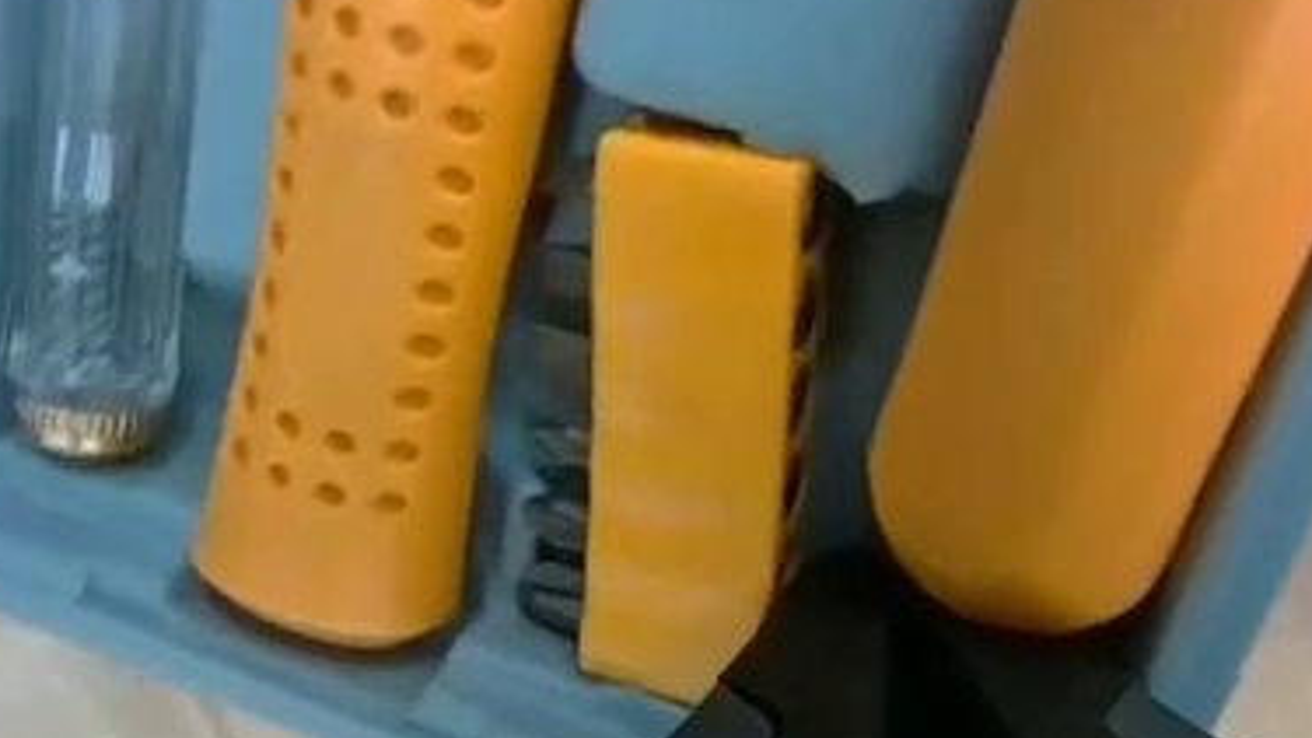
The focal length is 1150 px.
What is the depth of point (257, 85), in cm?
10.9
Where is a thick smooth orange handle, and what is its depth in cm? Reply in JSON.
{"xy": [1166, 201], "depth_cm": 7.2}
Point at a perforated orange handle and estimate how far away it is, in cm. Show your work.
Pixel: (400, 201)
Edges: (271, 183), (524, 220)
Size in pixels = √((524 − 271)² + (220 − 183)²) = 256 px
Actual size ≈ 2.1 cm
Depth = focal length × actual size / size in pixels = 1150 × 2.1 / 256 = 9.4 cm
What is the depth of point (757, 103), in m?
0.09
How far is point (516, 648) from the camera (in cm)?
10.7
